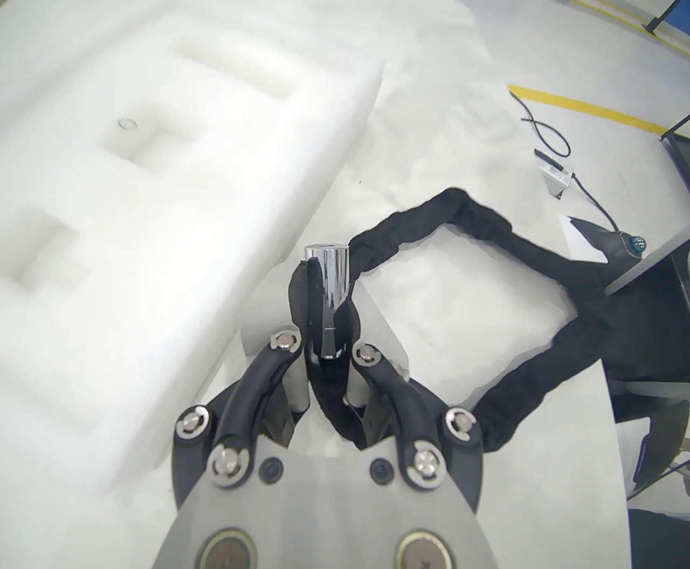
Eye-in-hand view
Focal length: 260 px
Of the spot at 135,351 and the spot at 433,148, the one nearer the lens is the spot at 135,351.
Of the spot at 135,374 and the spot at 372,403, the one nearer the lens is the spot at 372,403.
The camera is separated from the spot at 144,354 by 4.3 in.
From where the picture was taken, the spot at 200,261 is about 5.0 in away.
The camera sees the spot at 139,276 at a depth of 4.8 in.
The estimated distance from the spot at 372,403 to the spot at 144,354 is 3.9 in.
